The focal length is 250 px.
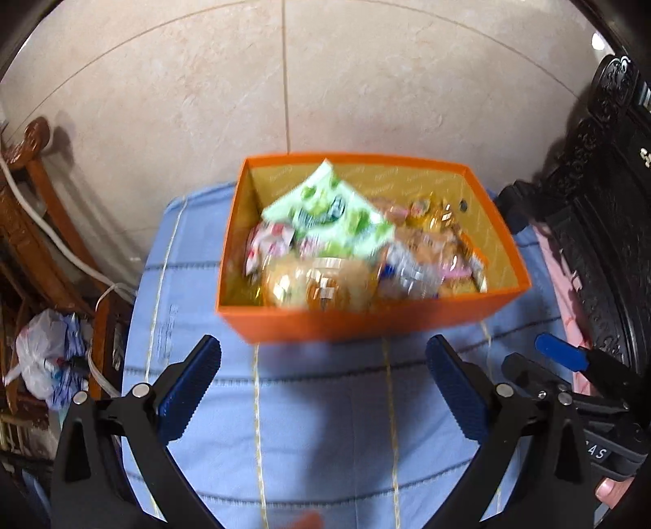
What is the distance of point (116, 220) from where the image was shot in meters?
0.424

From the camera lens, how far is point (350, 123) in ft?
1.036

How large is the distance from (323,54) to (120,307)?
62.8cm

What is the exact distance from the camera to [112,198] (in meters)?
0.369

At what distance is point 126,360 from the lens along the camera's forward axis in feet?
0.838

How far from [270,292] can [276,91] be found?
0.264 m

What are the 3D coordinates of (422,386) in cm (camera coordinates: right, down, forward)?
(12.0, 14.2, 26.0)

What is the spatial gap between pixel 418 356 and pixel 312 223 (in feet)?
0.677

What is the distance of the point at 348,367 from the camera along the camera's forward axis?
27.4 centimetres

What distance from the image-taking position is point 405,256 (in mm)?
250

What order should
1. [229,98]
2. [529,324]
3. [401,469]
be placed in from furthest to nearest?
1. [529,324]
2. [229,98]
3. [401,469]

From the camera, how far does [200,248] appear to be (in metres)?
0.352

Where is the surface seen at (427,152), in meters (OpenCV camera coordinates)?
(0.174, -0.192, 0.355)

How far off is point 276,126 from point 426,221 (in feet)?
0.818

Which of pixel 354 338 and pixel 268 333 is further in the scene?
pixel 354 338

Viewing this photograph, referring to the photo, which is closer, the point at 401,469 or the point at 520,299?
the point at 401,469

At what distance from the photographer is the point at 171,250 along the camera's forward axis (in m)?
0.350

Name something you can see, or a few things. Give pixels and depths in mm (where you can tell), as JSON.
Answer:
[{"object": "blue quilted cloth", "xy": [326, 427], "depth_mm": 237}, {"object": "white cable", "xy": [51, 233]}, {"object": "orange box", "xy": [366, 324], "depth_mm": 234}, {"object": "round yellow packet", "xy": [322, 287], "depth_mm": 177}, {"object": "plastic bag", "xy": [45, 358]}]
